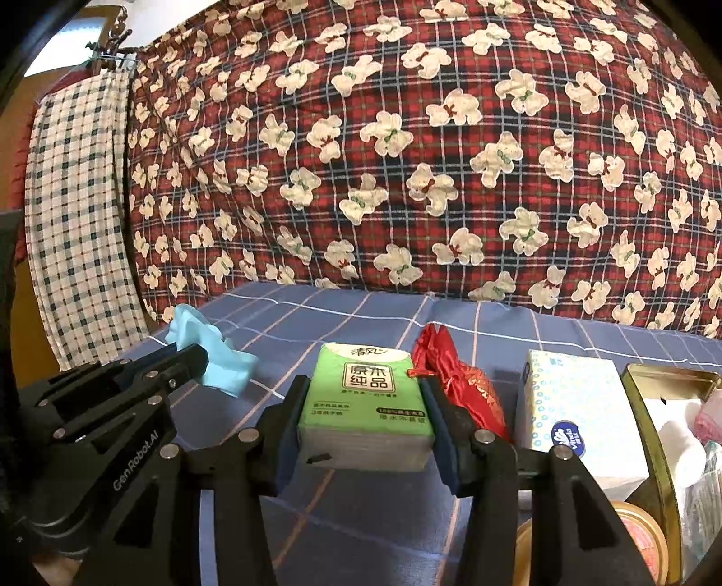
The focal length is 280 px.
### Which one's further back, the spot at pixel (293,495) or the spot at pixel (388,84)?
the spot at pixel (388,84)

### Could you estimate how far the spot at pixel (386,327) is from the camera in cm? No need to be exact.
36 cm

### Is it the spot at pixel (527,189) or the spot at pixel (483,273) that's closer to the camera?
the spot at pixel (527,189)

### How far is the spot at pixel (446,235) from where the picture was taken in cm? No need to be exact.
38 cm

### What distance separates the spot at pixel (483,273) from the spot at pixel (388,84) in cm? No need to be exact.
31 cm

### What is the depth value of the spot at pixel (576,153) in cm? No need to be exact.
25 cm

### Between the spot at pixel (293,495) and the spot at pixel (576,153), what's the distance in cm? No need to be exact.
49 cm

### Estimate how far the spot at pixel (527,189) lies from the spot at pixel (386,327) in the physical scene. Answer in cm. No need to be exact.
27 cm

